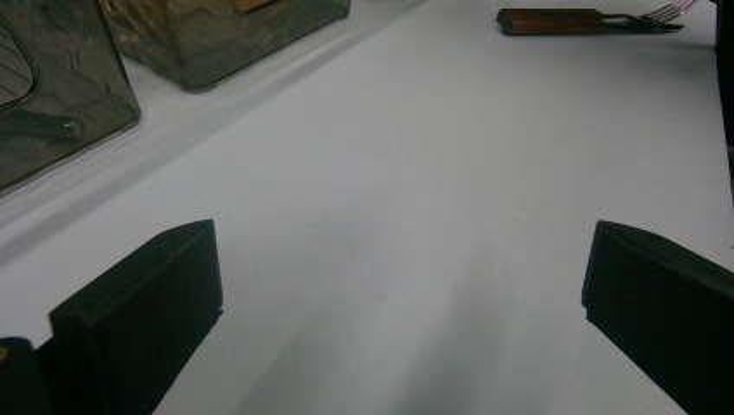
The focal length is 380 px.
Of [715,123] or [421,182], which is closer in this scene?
[421,182]

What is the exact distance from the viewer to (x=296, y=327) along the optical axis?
0.411ft

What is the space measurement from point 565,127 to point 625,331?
177 millimetres

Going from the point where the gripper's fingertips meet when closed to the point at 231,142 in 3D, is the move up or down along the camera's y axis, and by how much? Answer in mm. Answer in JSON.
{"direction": "up", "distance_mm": 37}

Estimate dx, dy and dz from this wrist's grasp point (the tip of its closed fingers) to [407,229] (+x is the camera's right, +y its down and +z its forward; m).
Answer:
(0.007, 0.003, 0.046)

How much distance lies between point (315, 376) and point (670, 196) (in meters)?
0.198

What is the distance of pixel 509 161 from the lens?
195 mm

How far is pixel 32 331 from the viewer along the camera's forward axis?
11.2 centimetres

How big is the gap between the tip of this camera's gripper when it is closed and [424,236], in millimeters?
47

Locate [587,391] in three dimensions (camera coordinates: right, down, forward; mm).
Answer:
(73, 61, 123)

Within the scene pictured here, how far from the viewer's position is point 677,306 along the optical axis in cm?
6.4

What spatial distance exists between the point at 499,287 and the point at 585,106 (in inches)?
6.42

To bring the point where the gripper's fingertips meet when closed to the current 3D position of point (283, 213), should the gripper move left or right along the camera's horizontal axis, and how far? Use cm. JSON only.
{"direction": "left", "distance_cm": 4.5}

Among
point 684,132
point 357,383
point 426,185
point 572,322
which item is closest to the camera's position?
point 357,383

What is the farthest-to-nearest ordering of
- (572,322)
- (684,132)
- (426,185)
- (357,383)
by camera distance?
1. (684,132)
2. (426,185)
3. (572,322)
4. (357,383)

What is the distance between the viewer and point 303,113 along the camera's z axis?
20.0 centimetres

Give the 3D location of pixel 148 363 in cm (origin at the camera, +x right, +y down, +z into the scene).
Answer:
(-3.6, 2.6, 6.2)

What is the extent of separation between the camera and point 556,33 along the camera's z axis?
0.301m

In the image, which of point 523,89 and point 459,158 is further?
point 523,89

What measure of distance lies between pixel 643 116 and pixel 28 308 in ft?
1.066

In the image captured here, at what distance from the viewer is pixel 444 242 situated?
0.155 m

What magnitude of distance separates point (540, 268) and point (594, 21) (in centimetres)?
26.9

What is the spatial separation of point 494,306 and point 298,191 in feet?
0.303

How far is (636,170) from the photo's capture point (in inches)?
7.98

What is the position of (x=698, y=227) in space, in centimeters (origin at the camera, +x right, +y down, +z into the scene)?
(16.1, 1.0, 18.0)

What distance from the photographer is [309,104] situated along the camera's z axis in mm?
206

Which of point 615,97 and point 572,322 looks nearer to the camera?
point 572,322
